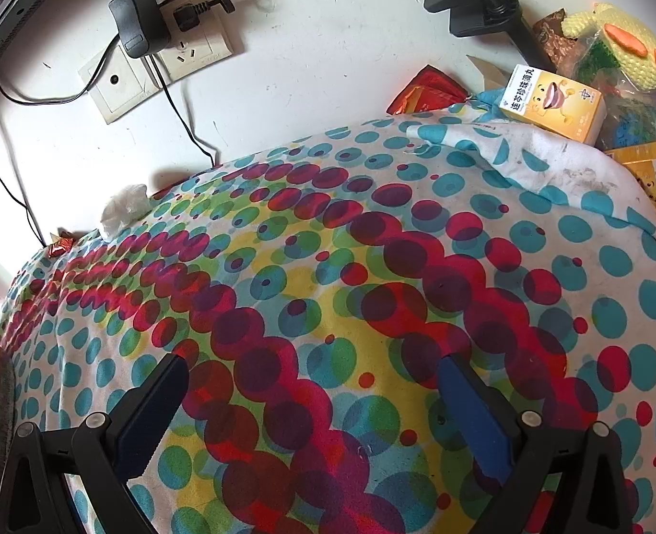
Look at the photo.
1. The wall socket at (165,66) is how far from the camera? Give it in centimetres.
21.4 centimetres
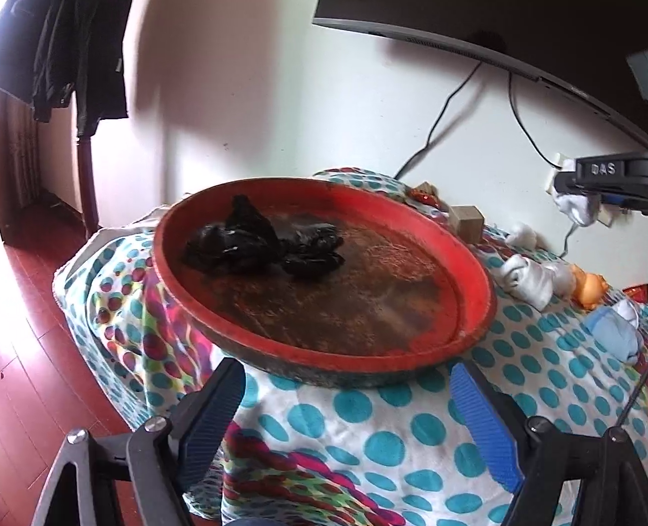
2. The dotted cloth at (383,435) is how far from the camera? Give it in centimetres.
16.0 centimetres
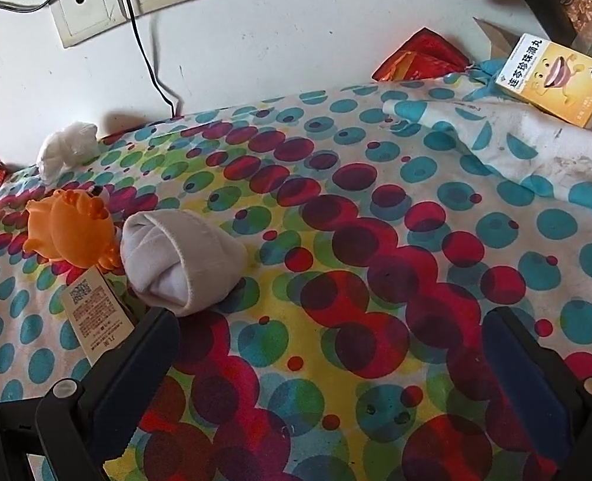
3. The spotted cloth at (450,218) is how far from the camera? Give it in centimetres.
18.7 centimetres
